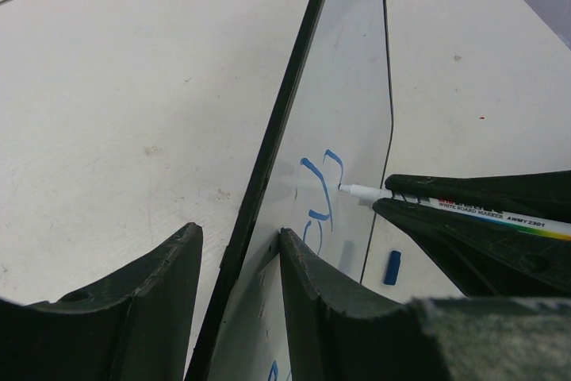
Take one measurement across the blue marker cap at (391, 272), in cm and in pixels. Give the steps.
Physical size ≈ 4.1 cm
Opposite edges: (388, 284), (397, 251)
Apparent size = √((397 - 388)² + (284 - 251)²) = 34 px
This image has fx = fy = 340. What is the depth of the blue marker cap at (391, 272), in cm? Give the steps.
Depth = focal length · physical size / apparent size = 340 · 4.1 / 34 = 41.0 cm
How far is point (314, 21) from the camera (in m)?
0.152
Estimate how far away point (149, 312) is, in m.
0.076
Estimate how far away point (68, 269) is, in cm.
35.9
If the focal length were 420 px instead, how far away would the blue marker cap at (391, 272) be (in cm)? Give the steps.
Depth = focal length · physical size / apparent size = 420 · 4.1 / 34 = 50.6 cm
